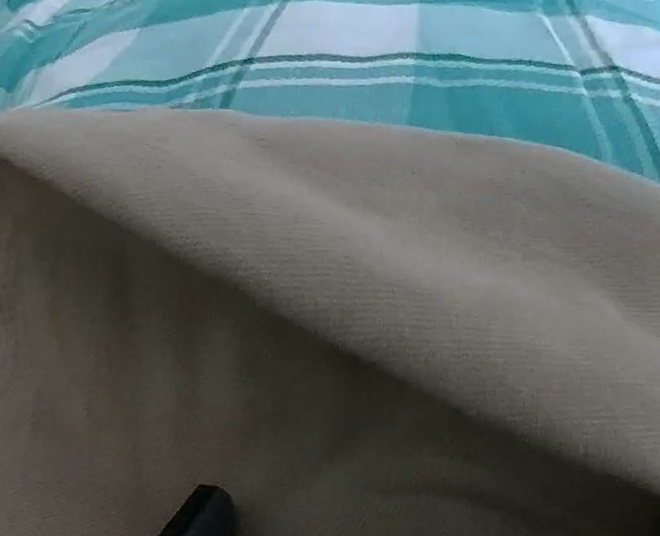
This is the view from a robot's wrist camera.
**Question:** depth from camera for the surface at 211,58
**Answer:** 240 mm

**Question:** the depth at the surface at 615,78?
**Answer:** 200 mm

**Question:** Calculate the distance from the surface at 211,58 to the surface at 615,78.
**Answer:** 198 mm

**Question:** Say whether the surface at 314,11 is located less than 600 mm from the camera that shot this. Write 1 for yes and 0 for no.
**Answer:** 1

